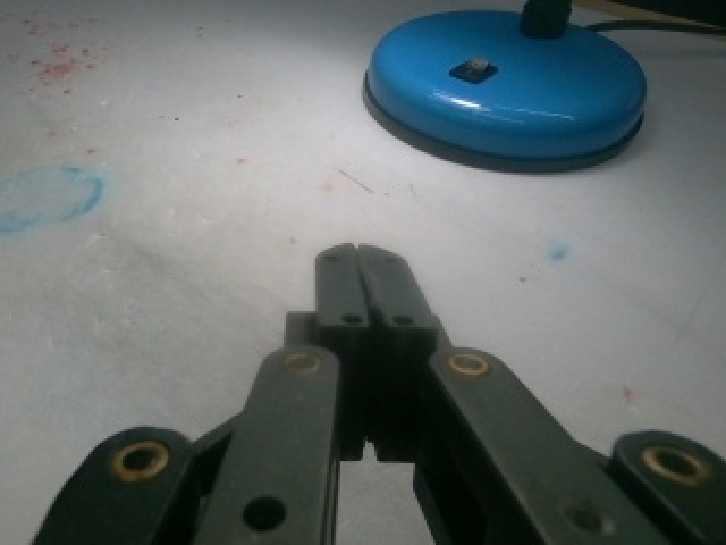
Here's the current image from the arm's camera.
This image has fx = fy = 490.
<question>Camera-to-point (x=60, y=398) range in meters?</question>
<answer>about 0.135m</answer>
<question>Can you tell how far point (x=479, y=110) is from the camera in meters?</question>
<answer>about 0.223m</answer>
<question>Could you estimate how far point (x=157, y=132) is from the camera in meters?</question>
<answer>about 0.236m</answer>
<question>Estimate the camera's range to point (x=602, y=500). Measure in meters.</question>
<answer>about 0.048m</answer>
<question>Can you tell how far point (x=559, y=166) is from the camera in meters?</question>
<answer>about 0.231m</answer>
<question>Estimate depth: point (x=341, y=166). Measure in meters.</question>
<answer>about 0.225m</answer>
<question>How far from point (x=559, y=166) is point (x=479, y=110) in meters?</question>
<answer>about 0.045m</answer>
